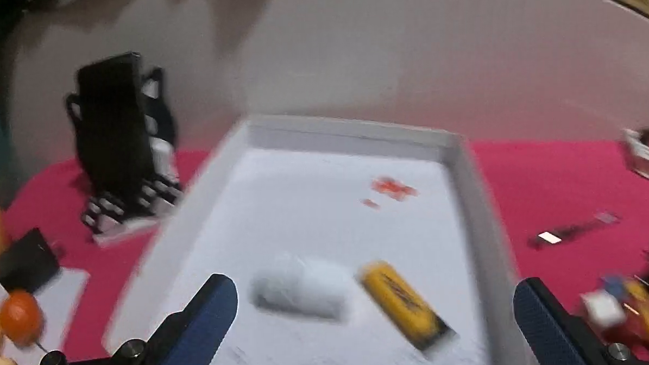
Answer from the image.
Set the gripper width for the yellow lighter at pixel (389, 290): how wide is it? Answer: 26 mm.
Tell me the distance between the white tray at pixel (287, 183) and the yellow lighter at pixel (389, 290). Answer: 171 mm.
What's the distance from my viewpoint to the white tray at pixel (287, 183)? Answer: 338 mm.
